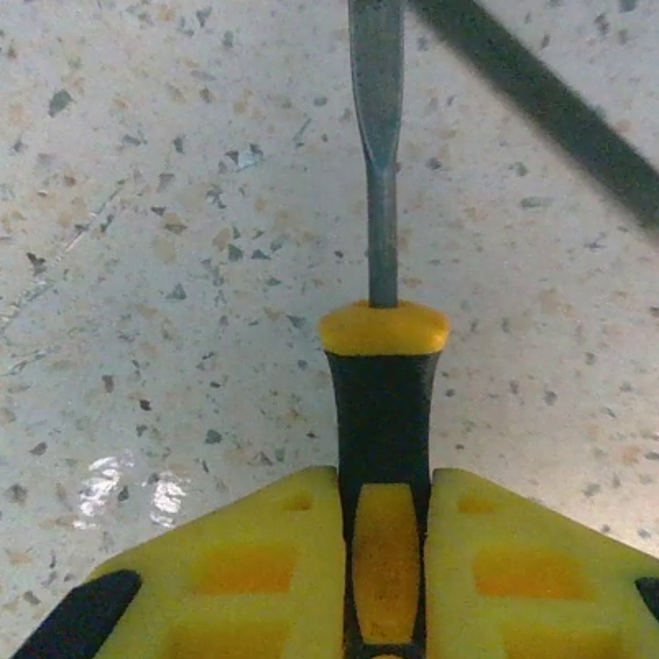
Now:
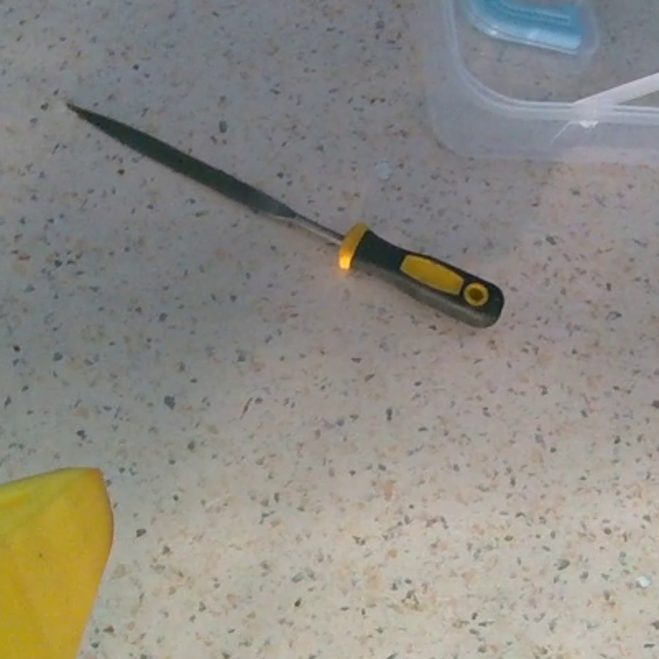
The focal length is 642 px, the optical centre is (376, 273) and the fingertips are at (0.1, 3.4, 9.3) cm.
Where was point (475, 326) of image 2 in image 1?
out of view
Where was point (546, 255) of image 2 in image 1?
out of view
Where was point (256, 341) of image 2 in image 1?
[570, 488]
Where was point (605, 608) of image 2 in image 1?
out of view
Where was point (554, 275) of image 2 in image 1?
out of view
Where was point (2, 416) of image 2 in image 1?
[113, 517]
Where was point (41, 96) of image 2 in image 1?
out of view
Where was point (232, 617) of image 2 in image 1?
out of view
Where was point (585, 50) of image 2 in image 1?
out of view
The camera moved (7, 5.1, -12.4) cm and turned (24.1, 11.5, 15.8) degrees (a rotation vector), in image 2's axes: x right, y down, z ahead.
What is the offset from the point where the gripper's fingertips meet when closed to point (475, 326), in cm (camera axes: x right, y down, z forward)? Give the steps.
Match in image 1: out of view, so can't triangulate
Depth ≈ 22.8 cm
Right of the camera = (x − centre x) × depth ÷ focal length = (475 − 376) × 22.8 ÷ 642 = 3.5 cm
Down from the camera = (y − centre y) × depth ÷ focal length = (326 − 273) × 22.8 ÷ 642 = 1.9 cm
Offset = (right, down, depth) − fingertips = (3.5, 1.9, 22.8) − (0.1, 3.4, 9.3) = (3.4, -1.5, 13.5) cm
Between the fingers? no
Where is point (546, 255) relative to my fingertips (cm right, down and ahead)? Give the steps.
Match in image 1: out of view, so can't triangulate
Depth ≈ 25.4 cm
Right of the camera = (x − centre x) × depth ÷ focal length = (546 − 376) × 25.4 ÷ 642 = 6.7 cm
Down from the camera = (y − centre y) × depth ÷ focal length = (255 − 273) × 25.4 ÷ 642 = -0.7 cm
Offset = (right, down, depth) − fingertips = (6.7, -0.7, 25.4) − (0.1, 3.4, 9.3) = (6.6, -4.1, 16.1) cm
Between the fingers? no
